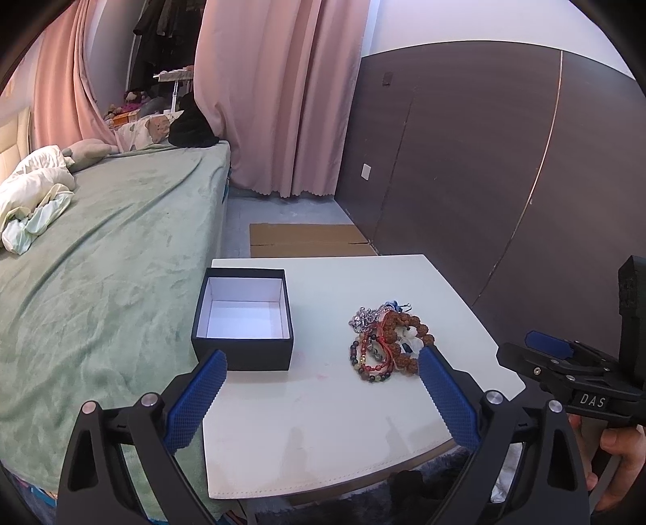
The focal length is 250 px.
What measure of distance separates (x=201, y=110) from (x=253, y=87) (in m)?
0.372

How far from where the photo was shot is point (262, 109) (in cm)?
128.5

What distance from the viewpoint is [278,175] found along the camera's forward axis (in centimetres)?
161.4

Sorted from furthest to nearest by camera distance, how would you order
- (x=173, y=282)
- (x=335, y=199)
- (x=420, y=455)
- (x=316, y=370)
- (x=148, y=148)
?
(x=335, y=199)
(x=148, y=148)
(x=173, y=282)
(x=316, y=370)
(x=420, y=455)

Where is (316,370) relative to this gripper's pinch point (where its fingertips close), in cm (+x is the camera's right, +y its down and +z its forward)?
(-0.7, 7.6, 14.7)

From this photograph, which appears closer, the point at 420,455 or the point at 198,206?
the point at 420,455

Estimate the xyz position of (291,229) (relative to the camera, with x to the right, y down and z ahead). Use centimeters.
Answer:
(-18.5, -28.0, 144.8)

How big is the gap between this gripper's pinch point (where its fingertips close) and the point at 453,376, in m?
0.072

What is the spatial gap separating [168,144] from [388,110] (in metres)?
1.294

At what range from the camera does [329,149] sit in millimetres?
1550

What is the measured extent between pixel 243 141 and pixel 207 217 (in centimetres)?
117.8

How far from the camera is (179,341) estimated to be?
0.271 m

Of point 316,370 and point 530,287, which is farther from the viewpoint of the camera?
point 530,287

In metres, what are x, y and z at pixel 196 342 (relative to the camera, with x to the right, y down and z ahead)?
(-0.124, 0.064, 0.215)

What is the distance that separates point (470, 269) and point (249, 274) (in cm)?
76.4

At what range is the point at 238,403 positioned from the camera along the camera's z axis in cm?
22.5

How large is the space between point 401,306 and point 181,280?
35.8 cm

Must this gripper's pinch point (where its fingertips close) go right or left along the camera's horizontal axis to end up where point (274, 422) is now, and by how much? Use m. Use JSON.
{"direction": "left", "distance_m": 0.049}

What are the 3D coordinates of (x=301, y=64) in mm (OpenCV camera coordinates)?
(-129, -1296, 1098)

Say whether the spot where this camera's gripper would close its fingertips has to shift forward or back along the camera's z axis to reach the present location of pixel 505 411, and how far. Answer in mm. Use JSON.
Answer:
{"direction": "back", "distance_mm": 78}

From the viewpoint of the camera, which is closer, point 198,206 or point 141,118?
point 198,206

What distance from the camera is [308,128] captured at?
1425 mm

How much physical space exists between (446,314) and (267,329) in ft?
0.971

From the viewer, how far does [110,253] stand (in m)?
0.363

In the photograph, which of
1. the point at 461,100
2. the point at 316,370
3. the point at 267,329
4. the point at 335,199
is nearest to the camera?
the point at 316,370

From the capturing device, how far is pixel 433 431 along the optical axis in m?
0.224

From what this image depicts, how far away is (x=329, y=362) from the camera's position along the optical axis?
0.953 ft
